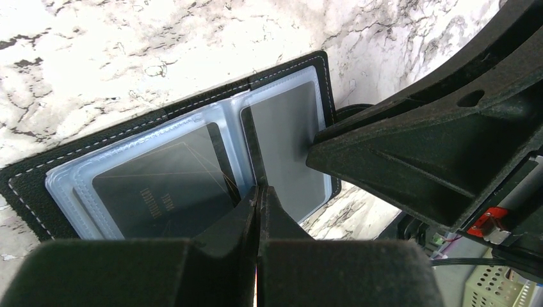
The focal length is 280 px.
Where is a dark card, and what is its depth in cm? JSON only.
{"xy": [168, 192], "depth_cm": 12.2}
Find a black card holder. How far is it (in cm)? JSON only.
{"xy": [23, 190], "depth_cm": 9.2}
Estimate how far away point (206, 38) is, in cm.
12.1
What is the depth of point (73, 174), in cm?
9.8
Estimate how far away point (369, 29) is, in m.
0.19
